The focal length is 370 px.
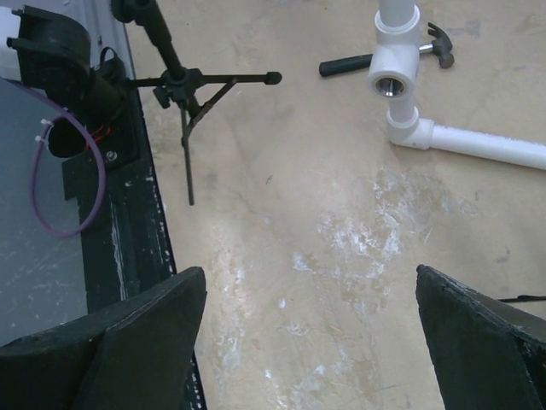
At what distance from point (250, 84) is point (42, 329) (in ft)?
1.314

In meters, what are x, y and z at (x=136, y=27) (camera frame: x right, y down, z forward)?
(-0.225, -0.296, 0.648)

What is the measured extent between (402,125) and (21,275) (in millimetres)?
505

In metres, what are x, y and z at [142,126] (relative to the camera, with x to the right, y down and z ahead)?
(-0.183, -0.111, 0.550)

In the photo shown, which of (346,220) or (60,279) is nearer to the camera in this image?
(346,220)

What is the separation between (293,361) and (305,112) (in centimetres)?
29.8

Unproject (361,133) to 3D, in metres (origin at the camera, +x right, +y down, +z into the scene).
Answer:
(0.108, -0.086, 0.442)

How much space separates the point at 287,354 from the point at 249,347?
0.136ft

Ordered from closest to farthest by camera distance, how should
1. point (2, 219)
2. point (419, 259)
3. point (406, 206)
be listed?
1. point (419, 259)
2. point (406, 206)
3. point (2, 219)

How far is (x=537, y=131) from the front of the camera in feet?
1.234

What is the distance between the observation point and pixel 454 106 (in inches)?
16.45

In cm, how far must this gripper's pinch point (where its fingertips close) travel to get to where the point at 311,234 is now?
26.8

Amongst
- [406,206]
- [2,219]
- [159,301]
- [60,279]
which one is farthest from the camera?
[2,219]

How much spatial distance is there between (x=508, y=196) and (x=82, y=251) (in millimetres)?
507

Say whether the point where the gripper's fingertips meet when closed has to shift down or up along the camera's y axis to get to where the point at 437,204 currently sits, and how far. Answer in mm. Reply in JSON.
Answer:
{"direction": "up", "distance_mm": 29}

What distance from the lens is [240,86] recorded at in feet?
1.719

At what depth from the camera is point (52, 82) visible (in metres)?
0.456

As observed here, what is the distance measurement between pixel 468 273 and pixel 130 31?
0.634m

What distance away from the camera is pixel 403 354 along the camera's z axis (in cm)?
33.9

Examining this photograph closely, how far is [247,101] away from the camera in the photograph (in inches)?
20.20

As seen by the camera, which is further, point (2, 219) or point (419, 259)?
point (2, 219)

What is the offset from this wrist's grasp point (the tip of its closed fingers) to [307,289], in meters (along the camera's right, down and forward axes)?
(0.023, 0.061, 0.245)

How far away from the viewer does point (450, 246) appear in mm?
362

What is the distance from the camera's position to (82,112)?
515 millimetres

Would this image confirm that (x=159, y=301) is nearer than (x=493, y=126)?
Yes

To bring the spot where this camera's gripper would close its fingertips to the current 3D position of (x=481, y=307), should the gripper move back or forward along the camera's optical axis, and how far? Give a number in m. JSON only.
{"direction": "back", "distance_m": 0.056}

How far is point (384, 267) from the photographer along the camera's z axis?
1.230 feet
